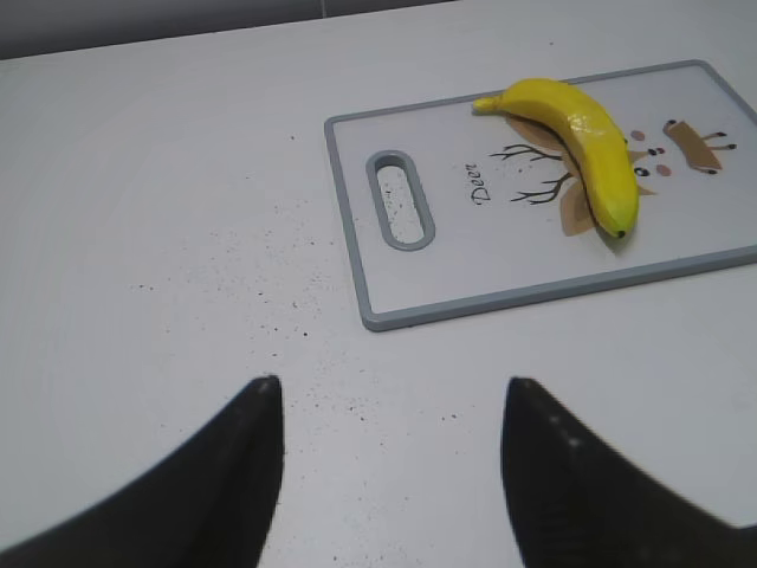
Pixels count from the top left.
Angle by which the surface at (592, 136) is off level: 14 deg
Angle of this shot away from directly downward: 36 deg
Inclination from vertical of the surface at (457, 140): 88 deg
